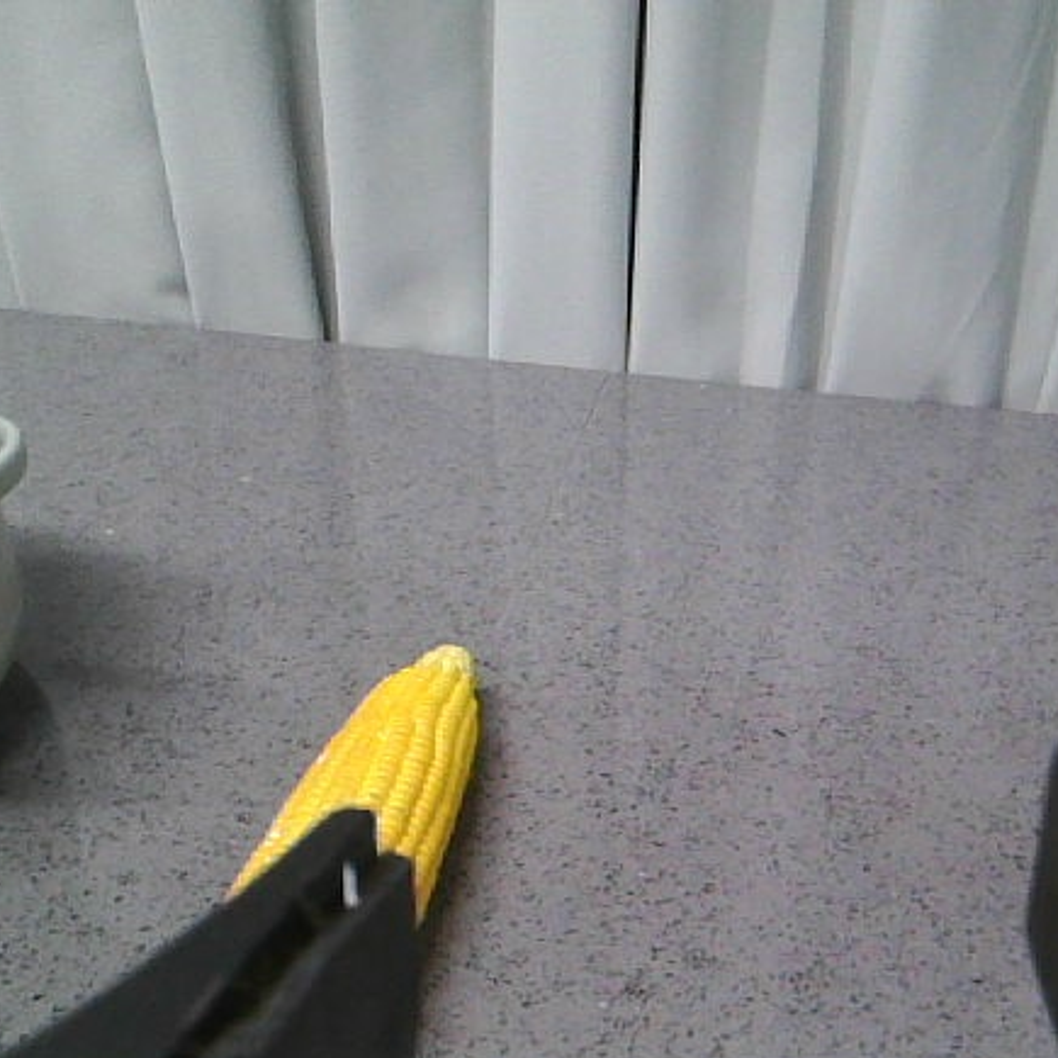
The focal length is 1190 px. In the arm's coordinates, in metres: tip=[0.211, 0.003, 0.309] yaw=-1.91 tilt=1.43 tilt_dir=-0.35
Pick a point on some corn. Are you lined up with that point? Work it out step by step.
Corn: at (400, 760)
Spot straight below the gripper: below the image
Offset right in the image ≈ -0.091 m
Offset up in the image ≈ 0.210 m
Image right, in the arm's axes = (cos(yaw), sin(yaw)) = (cos(-1.91), sin(-1.91)) = (-0.333, -0.943)
Image up, in the arm's axes = (-sin(yaw), cos(yaw)) = (0.943, -0.333)
Move = offset right × image right + offset up × image up = -0.091 × (-0.333, -0.943) + 0.210 × (0.943, -0.333) = (0.228, 0.016) m
Target = tip + move = (0.211, 0.003) + (0.228, 0.016) = (0.439, 0.019) m
Distance to move = √(0.228² + 0.016²) = 0.229 m
Lined up (within 0.02 m)? 0.229 ≥ 0.02, so no
